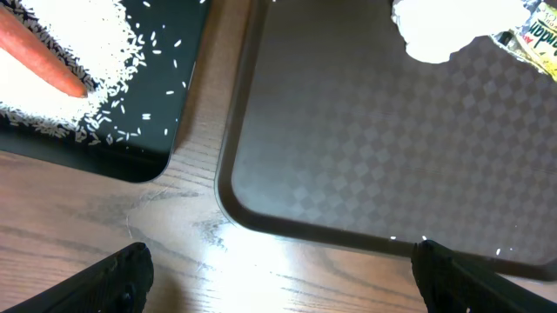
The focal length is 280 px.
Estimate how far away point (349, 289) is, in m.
0.304
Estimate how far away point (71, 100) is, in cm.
23.9
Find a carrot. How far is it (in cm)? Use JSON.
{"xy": [22, 44], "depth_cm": 21.0}
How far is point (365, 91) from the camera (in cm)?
26.5
